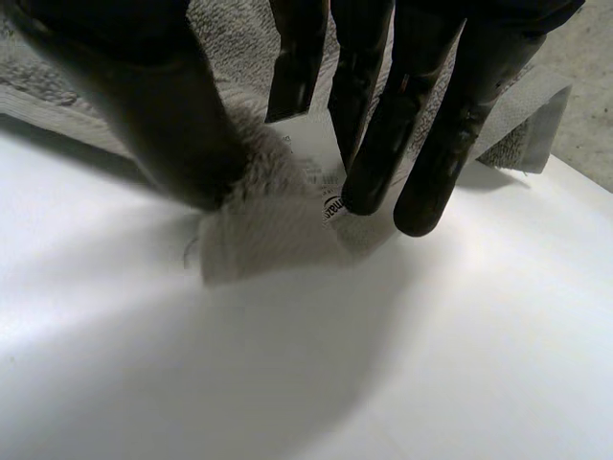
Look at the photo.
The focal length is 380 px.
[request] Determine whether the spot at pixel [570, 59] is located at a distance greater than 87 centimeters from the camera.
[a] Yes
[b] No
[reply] [b]
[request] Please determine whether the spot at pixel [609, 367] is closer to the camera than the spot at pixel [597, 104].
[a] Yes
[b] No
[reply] [a]
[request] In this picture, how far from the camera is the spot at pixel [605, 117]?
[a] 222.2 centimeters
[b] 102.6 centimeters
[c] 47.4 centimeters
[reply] [c]
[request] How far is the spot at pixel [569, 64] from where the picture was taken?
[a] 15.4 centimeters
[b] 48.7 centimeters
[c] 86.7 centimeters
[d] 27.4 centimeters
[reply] [b]
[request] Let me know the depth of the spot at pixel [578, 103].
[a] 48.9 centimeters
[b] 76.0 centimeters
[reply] [a]
